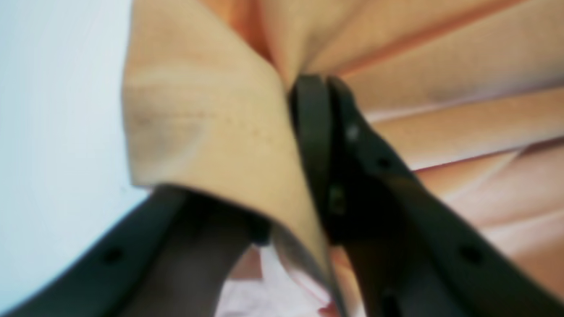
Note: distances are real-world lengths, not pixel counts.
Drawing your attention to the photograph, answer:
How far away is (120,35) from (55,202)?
9.7 centimetres

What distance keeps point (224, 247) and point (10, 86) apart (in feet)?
0.617

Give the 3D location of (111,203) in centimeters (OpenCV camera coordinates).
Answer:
(-8.6, 2.2, 20.5)

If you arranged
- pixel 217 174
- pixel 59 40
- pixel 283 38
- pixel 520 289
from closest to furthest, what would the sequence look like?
pixel 520 289, pixel 217 174, pixel 283 38, pixel 59 40

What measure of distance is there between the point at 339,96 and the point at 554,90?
0.084 meters

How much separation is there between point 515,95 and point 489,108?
0.034 ft

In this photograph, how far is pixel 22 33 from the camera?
0.687 ft

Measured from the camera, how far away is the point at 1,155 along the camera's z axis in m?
0.225

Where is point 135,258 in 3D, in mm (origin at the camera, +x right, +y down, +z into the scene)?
(-23, 16, 66)

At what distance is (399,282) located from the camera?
2.98 inches

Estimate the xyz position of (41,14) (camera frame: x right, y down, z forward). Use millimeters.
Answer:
(-126, -76, 204)

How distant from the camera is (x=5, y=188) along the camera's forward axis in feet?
0.746

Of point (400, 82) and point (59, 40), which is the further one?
point (59, 40)

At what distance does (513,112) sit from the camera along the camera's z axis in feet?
0.440

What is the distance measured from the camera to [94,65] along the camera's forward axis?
19.8 centimetres

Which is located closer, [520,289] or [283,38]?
[520,289]

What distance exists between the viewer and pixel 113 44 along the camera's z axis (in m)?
0.193

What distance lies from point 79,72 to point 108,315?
179 millimetres

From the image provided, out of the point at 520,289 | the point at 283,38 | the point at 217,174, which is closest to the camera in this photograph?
the point at 520,289

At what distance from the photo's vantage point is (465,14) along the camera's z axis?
0.434 feet

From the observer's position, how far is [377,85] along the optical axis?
139mm

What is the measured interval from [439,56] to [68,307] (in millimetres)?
127

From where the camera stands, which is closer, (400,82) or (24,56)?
(400,82)
